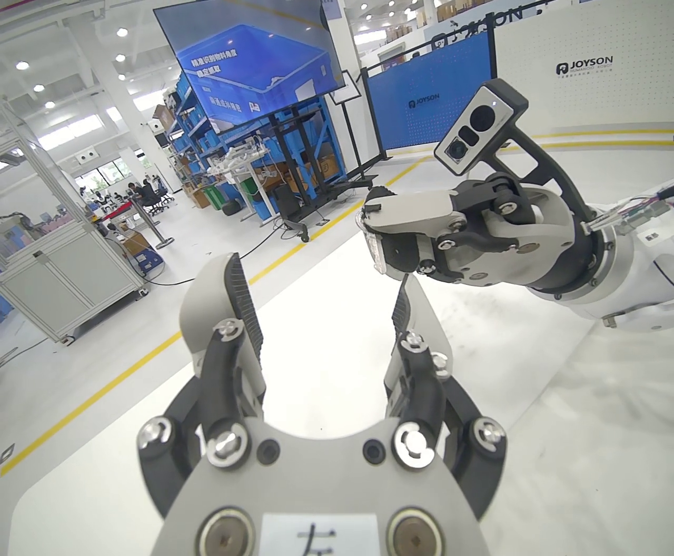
Query: Depth to the surface at (99, 296), please. [feet]
Result: Maybe 8.1 ft.
Query: Please determine whether the surface at (61, 222) is closer to the camera than the surface at (165, 375). True or false?
Result: false
Query: which is nearer, the surface at (103, 359) or the surface at (237, 247)
Result: The surface at (103, 359) is in front.
Query: More than 8 ft between the camera and the surface at (132, 210)? True or false?
Result: true
Query: Based on this photo, what's the distance between the surface at (132, 210) and the surface at (237, 247) in feet?
Result: Close to 11.9 ft.
Query: Let me know the depth of the surface at (160, 318). [feet]
Result: It's roughly 7.0 ft from the lens.
Query: Next, the distance between the surface at (165, 375) and the surface at (61, 222). [feet]
Result: It's about 7.3 ft.
